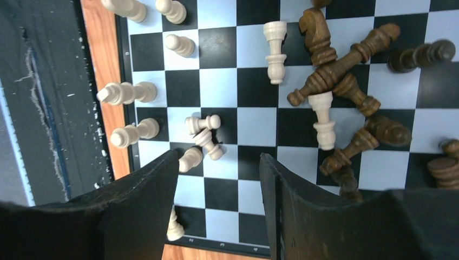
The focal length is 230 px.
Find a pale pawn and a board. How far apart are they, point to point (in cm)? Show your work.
Pale pawn: pixel (196, 124), depth: about 18.9 cm
Board: pixel (211, 83), depth: about 19.3 cm
Difference across the image: about 3.6 cm
Depth difference = 19.3 - 18.9 = 0.4 cm
Distance = sqrt(difference across the image^2 + depth difference^2) = sqrt(3.6^2 + 0.4^2) = 3.6 cm
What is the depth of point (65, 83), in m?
0.248
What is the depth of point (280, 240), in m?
0.091
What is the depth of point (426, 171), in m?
0.168
